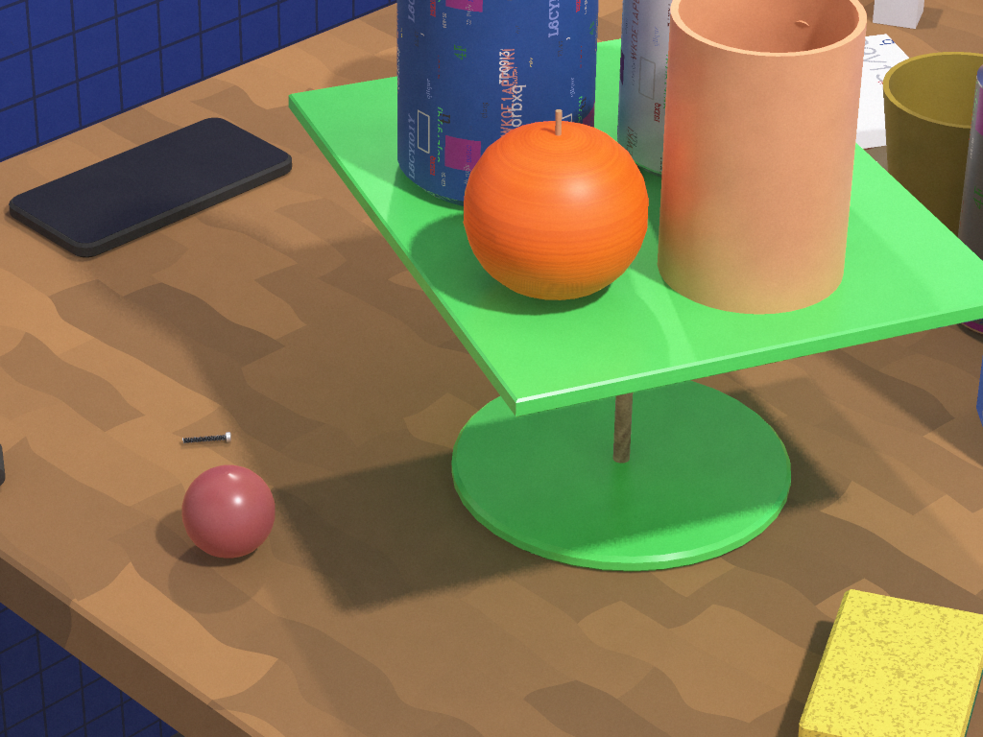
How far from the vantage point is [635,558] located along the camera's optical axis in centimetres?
121.7

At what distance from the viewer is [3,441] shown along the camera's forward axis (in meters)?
1.298

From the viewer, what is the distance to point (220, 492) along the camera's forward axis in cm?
120.2

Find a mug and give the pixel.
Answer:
(759, 151)

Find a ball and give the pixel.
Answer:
(228, 511)

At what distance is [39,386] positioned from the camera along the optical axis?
4.387 ft

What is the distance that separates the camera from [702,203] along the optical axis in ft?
3.620

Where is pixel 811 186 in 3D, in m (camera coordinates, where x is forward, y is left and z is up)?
(1.095, -0.123, 0.070)

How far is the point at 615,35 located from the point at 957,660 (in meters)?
0.622

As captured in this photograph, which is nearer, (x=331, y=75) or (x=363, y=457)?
(x=363, y=457)

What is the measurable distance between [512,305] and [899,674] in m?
0.210

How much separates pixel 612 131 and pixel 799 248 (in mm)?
165

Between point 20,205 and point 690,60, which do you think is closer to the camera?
point 690,60

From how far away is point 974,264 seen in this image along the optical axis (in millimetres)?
1156

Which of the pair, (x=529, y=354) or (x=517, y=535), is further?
(x=517, y=535)

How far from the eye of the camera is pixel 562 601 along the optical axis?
1.203 m

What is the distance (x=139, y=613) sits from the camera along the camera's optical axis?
1192 mm

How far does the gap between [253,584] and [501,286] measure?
0.585 feet

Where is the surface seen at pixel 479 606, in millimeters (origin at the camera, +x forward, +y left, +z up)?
(1199, 5, -100)
